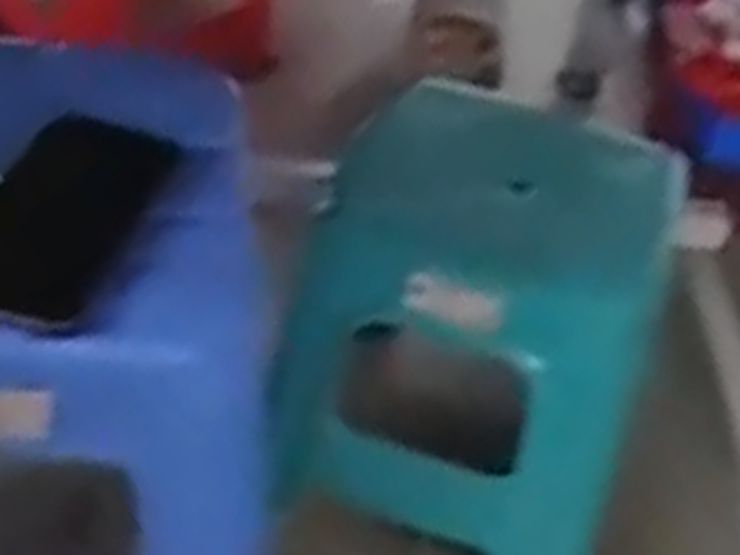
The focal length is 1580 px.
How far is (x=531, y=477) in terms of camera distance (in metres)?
1.095

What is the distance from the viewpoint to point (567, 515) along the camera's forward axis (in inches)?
43.62

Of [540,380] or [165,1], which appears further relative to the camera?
[165,1]

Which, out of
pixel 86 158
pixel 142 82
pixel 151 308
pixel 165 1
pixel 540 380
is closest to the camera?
pixel 151 308

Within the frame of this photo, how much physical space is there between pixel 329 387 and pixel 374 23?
0.698 meters

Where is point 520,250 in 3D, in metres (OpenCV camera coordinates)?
(0.101, -0.017, 1.090)

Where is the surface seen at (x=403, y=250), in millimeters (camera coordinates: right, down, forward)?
(22, -17, 1070)

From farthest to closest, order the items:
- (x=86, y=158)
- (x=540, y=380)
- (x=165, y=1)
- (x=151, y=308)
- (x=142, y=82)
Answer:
(x=165, y=1)
(x=540, y=380)
(x=142, y=82)
(x=86, y=158)
(x=151, y=308)

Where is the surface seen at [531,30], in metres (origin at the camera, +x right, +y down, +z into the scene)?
(0.161, -0.247, 1.639)

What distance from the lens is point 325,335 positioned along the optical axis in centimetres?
106.1

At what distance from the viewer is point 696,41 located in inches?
55.48

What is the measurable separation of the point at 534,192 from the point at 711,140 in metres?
0.300

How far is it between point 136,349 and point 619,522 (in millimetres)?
522

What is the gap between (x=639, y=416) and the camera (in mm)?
1100

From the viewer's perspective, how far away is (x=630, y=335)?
1072 mm

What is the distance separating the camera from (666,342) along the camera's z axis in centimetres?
108.5

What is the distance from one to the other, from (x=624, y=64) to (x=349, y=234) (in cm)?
68.0

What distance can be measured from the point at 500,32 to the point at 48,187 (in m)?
0.927

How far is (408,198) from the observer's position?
3.538 ft

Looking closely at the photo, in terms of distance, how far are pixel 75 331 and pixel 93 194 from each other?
93 millimetres

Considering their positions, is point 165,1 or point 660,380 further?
point 165,1

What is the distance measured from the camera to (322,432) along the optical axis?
3.486 ft

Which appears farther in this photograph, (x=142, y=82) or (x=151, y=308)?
(x=142, y=82)
